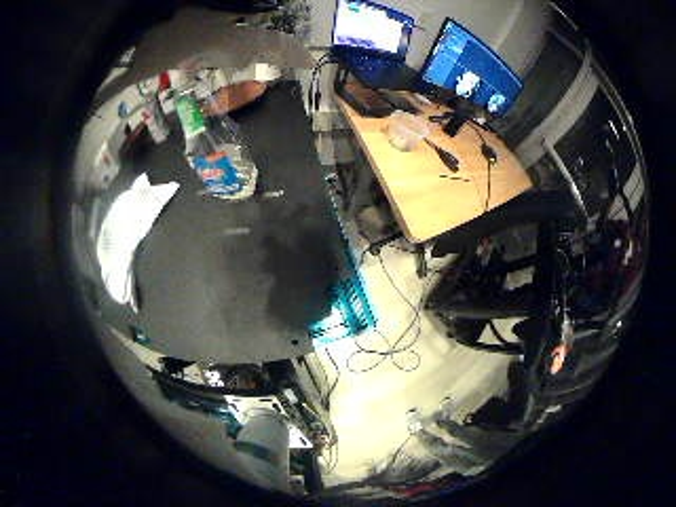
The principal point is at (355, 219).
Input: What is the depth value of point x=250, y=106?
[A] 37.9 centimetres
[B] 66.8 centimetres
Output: [A]
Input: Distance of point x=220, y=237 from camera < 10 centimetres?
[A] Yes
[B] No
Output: [B]
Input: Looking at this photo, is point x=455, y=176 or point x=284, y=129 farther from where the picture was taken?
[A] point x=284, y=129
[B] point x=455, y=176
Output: [B]
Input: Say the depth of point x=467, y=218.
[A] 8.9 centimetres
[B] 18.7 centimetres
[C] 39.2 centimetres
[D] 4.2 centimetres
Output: [C]
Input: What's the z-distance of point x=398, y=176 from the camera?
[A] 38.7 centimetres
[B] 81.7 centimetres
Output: [A]
